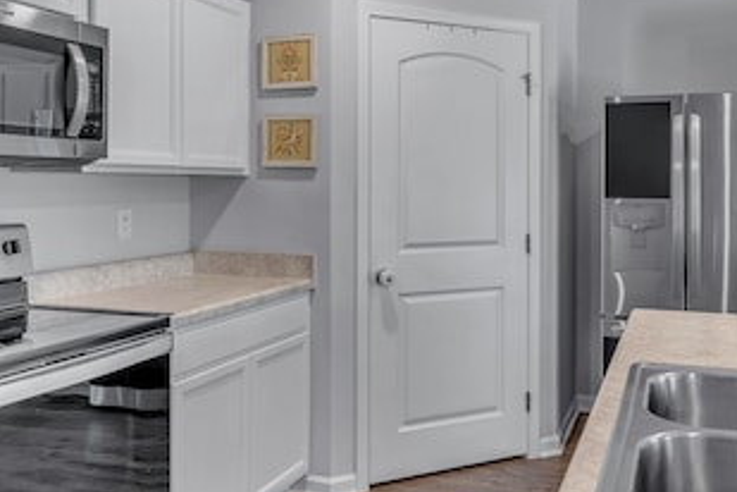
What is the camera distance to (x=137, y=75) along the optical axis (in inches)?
101

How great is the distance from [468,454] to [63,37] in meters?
2.36

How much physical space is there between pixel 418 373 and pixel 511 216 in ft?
2.69

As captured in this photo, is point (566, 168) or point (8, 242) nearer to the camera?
point (8, 242)

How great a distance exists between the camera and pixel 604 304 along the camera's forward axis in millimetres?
3471

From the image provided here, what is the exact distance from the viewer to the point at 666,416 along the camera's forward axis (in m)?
1.53

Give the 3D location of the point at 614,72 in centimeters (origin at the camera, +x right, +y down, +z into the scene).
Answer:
(142, -99, 405)

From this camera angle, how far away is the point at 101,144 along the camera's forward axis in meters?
2.37

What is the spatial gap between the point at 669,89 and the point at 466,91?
1.44 metres

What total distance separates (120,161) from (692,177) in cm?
239

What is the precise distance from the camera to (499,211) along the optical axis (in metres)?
3.35

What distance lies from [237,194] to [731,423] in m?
2.25

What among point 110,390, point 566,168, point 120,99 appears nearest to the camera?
point 110,390

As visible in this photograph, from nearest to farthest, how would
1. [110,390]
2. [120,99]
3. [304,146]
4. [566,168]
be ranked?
[110,390]
[120,99]
[304,146]
[566,168]

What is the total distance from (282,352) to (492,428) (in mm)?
1108

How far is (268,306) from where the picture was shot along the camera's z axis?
9.35ft

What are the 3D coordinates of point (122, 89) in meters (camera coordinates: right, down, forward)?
(-0.80, -0.52, 2.51)

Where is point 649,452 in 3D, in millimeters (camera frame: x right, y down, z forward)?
(440, 318, 1143)

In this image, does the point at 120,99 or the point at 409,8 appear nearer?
the point at 120,99

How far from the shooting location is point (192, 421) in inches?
96.5

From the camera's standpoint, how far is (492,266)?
3361mm

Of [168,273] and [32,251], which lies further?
[168,273]

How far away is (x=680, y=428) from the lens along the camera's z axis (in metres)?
1.19
